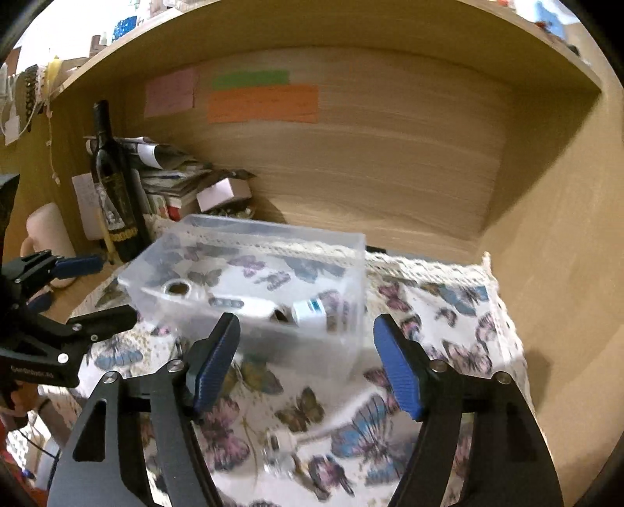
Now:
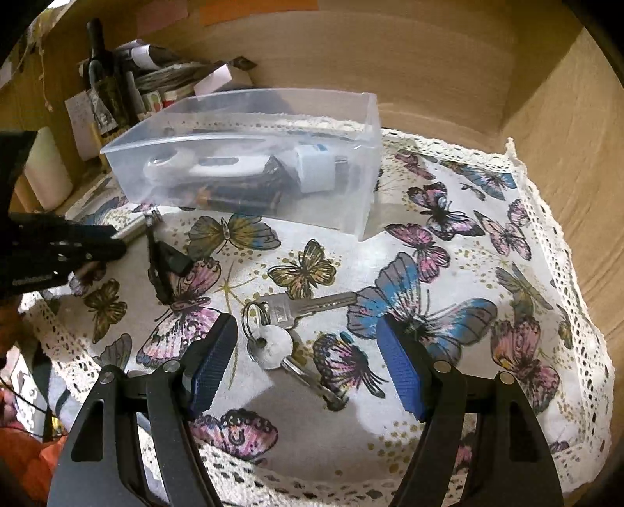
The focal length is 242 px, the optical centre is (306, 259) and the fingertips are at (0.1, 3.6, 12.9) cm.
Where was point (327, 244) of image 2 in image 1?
[318, 390]
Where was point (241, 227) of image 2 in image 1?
[251, 372]
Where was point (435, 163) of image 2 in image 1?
[415, 289]
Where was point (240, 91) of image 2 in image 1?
[242, 220]
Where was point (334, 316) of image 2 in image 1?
[322, 444]
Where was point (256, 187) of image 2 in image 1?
[261, 335]
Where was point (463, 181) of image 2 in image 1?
[438, 306]
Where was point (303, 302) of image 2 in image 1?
[301, 435]
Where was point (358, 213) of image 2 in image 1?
[343, 364]
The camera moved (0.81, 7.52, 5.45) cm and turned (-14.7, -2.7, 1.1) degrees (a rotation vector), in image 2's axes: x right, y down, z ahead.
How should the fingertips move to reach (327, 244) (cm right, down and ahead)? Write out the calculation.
Match in image 1: (318, 390)
Lens distortion: too large to triangulate
Depth: about 16.4 cm
Right of the camera = (x - centre x) * depth / focal length = (327 - 306) * 16.4 / 242 = 1.4 cm
Down from the camera = (y - centre y) * depth / focal length = (244 - 259) * 16.4 / 242 = -1.0 cm
Offset = (right, down, depth) - fingertips = (1.4, -1.0, 16.4) - (0.1, 3.6, 12.9) = (1.3, -4.6, 3.5) cm
Between the fingers? no
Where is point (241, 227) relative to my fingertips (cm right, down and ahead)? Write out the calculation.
Match in image 1: (251, 372)
Lens distortion: too large to triangulate
Depth: about 17.5 cm
Right of the camera = (x - centre x) * depth / focal length = (241 - 306) * 17.5 / 242 = -4.7 cm
Down from the camera = (y - centre y) * depth / focal length = (227 - 259) * 17.5 / 242 = -2.3 cm
Offset = (right, down, depth) - fingertips = (-4.7, -2.3, 17.5) - (0.1, 3.6, 12.9) = (-4.8, -5.9, 4.6) cm
Between the fingers? no
